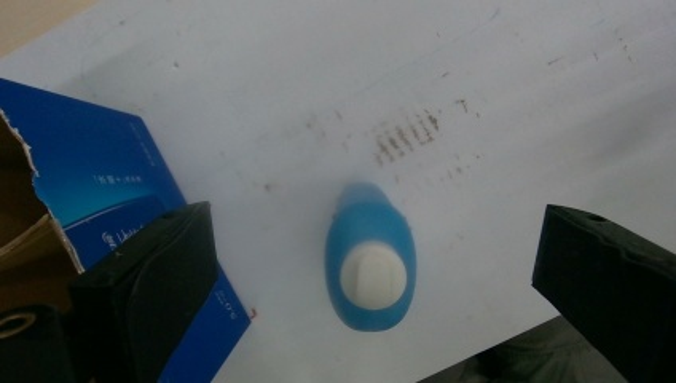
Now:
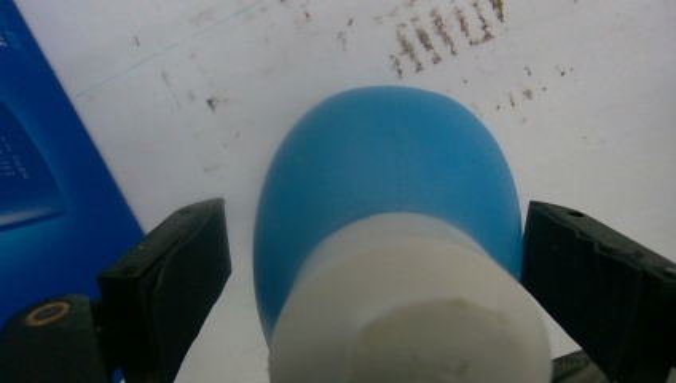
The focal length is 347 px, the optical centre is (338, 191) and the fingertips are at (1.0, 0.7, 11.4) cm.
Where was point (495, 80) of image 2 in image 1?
[438, 164]
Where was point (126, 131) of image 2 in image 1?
[214, 207]
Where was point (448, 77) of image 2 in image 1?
[410, 163]
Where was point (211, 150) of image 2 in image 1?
[267, 216]
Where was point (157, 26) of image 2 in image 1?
[234, 145]
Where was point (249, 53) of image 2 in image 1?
[290, 157]
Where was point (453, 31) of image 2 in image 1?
[410, 137]
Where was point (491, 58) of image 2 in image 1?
[434, 151]
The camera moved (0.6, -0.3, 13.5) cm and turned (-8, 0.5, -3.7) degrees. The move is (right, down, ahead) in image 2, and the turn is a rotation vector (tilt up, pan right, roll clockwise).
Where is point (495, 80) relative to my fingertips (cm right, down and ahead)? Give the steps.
In image 1: (438, 164)
Lens distortion: small
With the camera's turn undone = (438, 164) rotated by (8, -0.5, 3.7) degrees = (440, 121)
Shift in x = 440 − 495 = -55 px
Pixels from centre = 440 − 338 = 102 px
Depth = (focal length × move right − pixels from centre × move ahead) ÷ shift = (347 × 0.6 − 102 × 13.5) ÷ (-55) = (208.2 − 1377) ÷ (-55) = -1168.8 ÷ (-55) = 21.3 cm
Right of the camera = (x − centre x) × depth ÷ focal length = (495 − 338) × 21.3 ÷ 347 = 9.6 cm
Down from the camera = (y − centre y) × depth ÷ focal length = (80 − 191) × 21.3 ÷ 347 = -6.8 cm
From the fingertips = (right, down, depth) − fingertips = (9.6, -6.8, 21.3) − (1.0, 0.7, 11.4) = (8.6, -7.5, 9.9) cm
Between the fingers? no
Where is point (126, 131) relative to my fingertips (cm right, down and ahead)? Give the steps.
In image 1: (214, 207)
Lens distortion: small
With the camera's turn undone = (214, 207) rotated by (8, -0.5, 3.7) degrees = (211, 150)
Shift in x = 211 − 126 = 85 px
Pixels from centre = 211 − 338 = -127 px
Depth = (focal length × move right − pixels from centre × move ahead) ÷ shift = (347 × 0.6 − (-127) × 13.5) ÷ 85 = (208.2 − (-1714.5)) ÷ 85 = 1922.7 ÷ 85 = 22.6 cm
Right of the camera = (x − centre x) × depth ÷ focal length = (126 − 338) × 22.6 ÷ 347 = -13.8 cm
Down from the camera = (y − centre y) × depth ÷ focal length = (131 − 191) × 22.6 ÷ 347 = -3.9 cm
From the fingertips = (right, down, depth) − fingertips = (-13.8, -3.9, 22.6) − (1.0, 0.7, 11.4) = (-14.8, -4.6, 11.2) cm
Between the fingers? no
